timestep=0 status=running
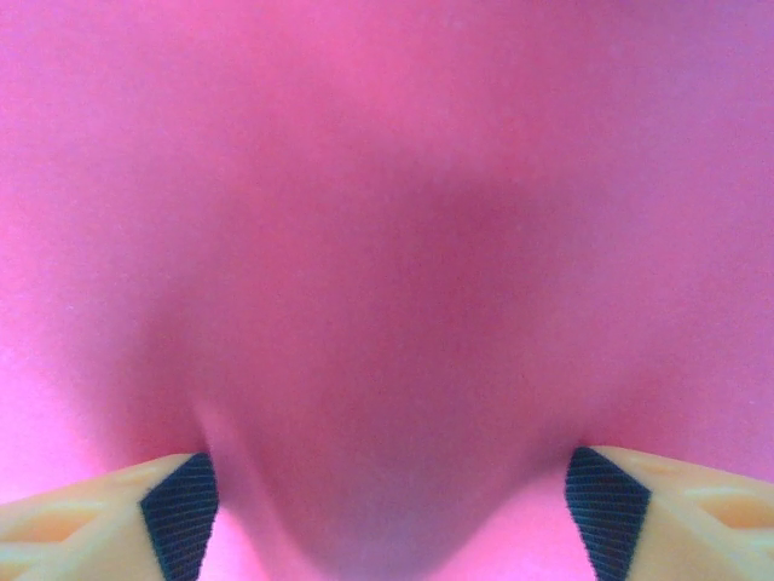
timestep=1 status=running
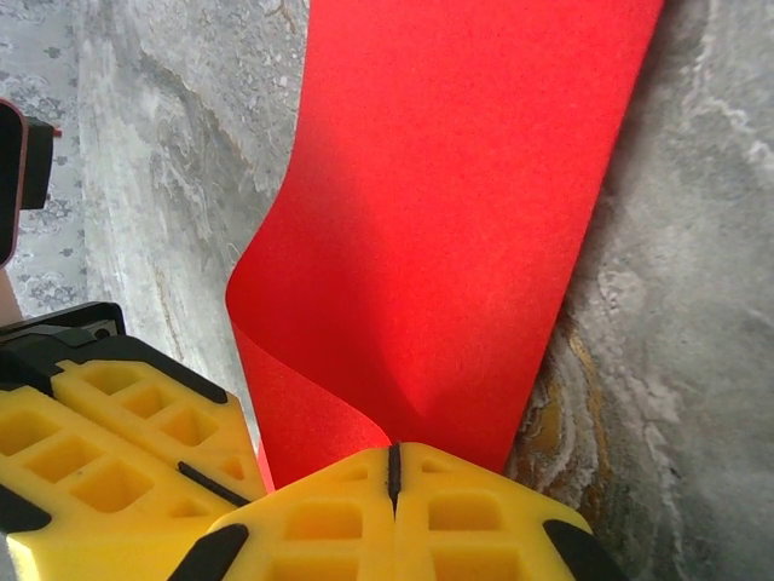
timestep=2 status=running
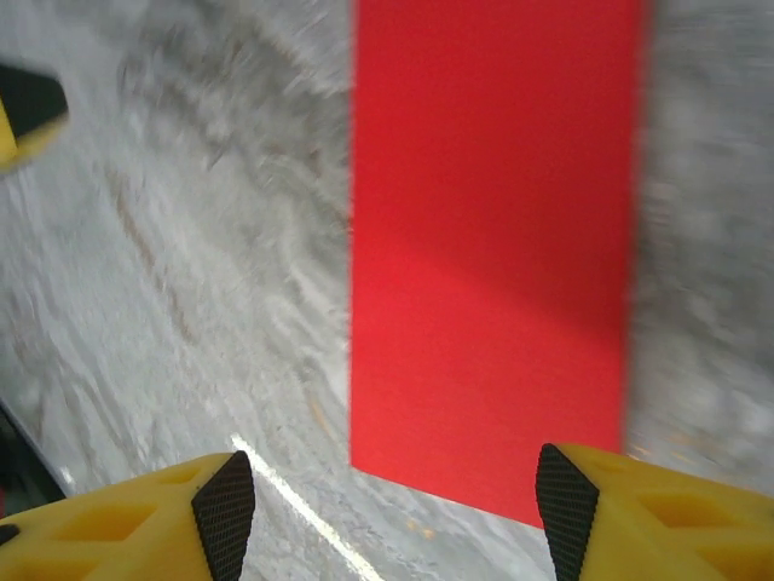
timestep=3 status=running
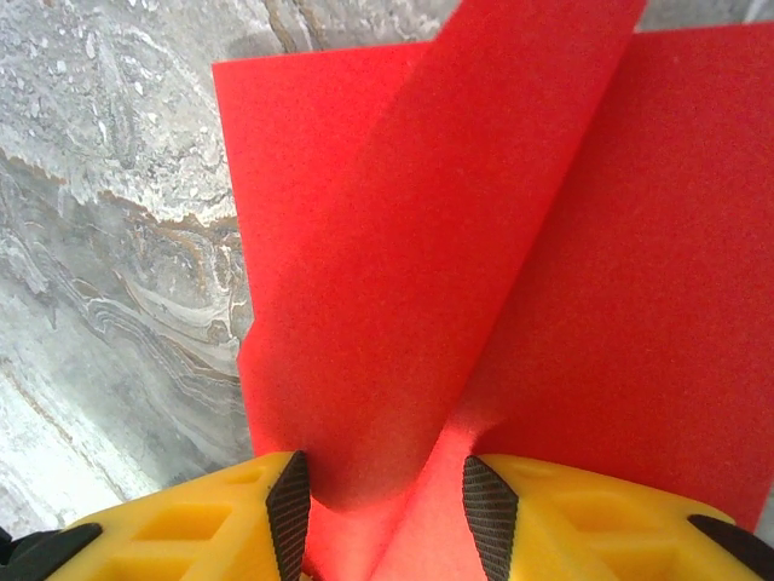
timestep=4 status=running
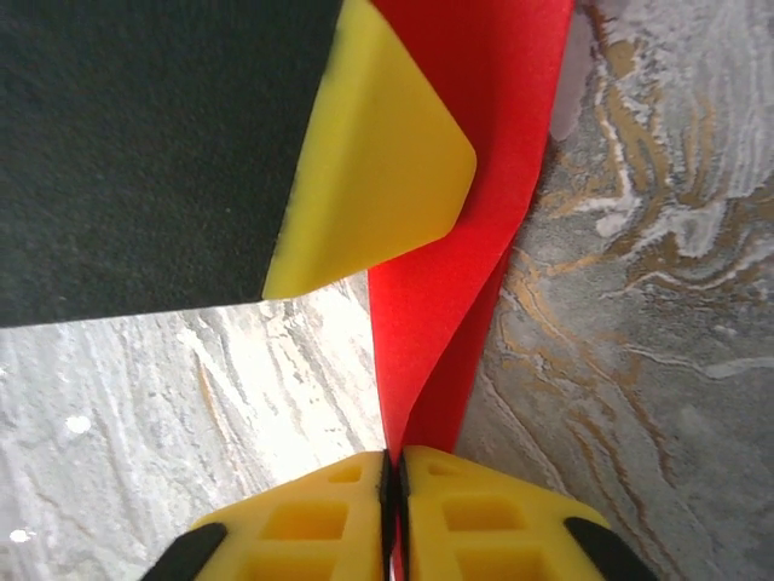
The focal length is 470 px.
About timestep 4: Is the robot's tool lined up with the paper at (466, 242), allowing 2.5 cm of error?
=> nope
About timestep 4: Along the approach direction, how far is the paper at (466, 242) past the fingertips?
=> 1.2 cm
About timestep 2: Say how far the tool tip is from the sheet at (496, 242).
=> 8.7 cm
